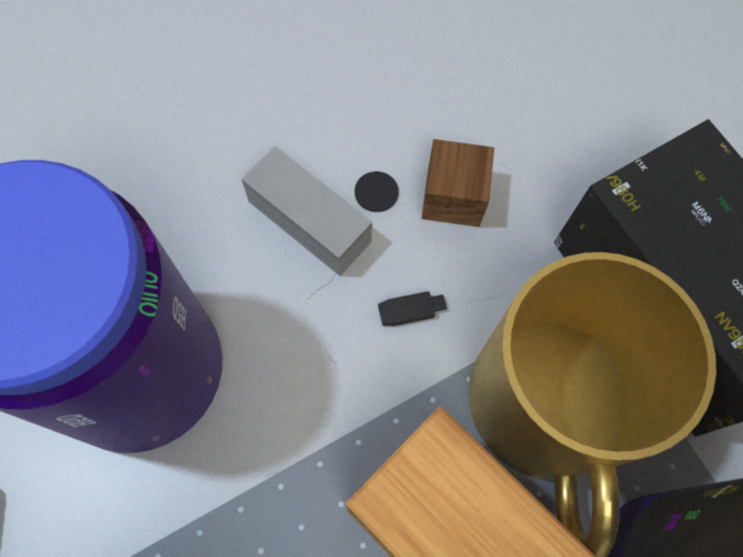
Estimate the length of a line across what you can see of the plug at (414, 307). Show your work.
Physical size ≈ 3.5 cm
Edge pixels: (380, 314), (445, 301)
Size in the image = √((445 - 380)² + (314 - 301)²) = 66 px
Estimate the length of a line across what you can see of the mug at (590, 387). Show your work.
Physical size ≈ 7.8 cm
Edge pixels: (498, 324), (673, 445)
Size in the image = √((673 - 498)² + (445 - 324)²) = 213 px
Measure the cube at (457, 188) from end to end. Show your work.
Physical size ≈ 4.3 cm
Edge pixels: (453, 222), (464, 143)
Size in the image = √((464 - 453)² + (222 - 143)²) = 80 px
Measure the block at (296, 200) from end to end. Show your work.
Physical size ≈ 7.1 cm
Edge pixels: (254, 166), (361, 253)
Size in the image = √((361 - 254)² + (253 - 166)²) = 138 px
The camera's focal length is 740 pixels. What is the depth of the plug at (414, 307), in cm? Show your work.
Depth = focal length × physical size / size in the image = 740 × 3.5 / 66 = 39.2 cm
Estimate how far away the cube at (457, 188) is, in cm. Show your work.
Depth = focal length × physical size / size in the image = 740 × 4.3 / 80 = 39.8 cm
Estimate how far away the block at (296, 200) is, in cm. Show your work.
Depth = focal length × physical size / size in the image = 740 × 7.1 / 138 = 38.1 cm
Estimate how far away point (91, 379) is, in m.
0.24
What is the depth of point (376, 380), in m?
0.38
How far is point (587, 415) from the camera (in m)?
0.37
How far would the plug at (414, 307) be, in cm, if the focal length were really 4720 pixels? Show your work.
Depth = focal length × physical size / size in the image = 4720 × 3.5 / 66 = 250.3 cm
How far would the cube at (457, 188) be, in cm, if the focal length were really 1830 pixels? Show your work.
Depth = focal length × physical size / size in the image = 1830 × 4.3 / 80 = 98.4 cm
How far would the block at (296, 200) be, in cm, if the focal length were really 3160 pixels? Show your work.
Depth = focal length × physical size / size in the image = 3160 × 7.1 / 138 = 162.6 cm
